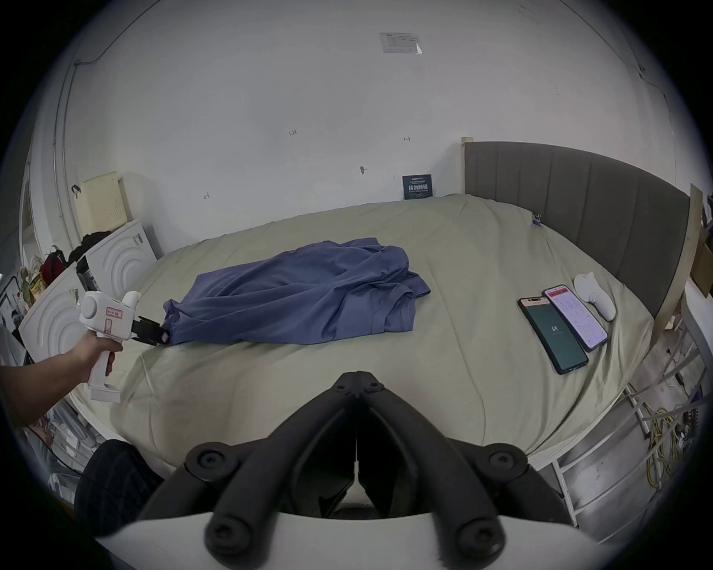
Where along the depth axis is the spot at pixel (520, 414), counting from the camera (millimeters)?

Around 168 mm.

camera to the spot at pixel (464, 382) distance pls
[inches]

Around 8.9 in.

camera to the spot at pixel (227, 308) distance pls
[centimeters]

Around 40.2 cm.

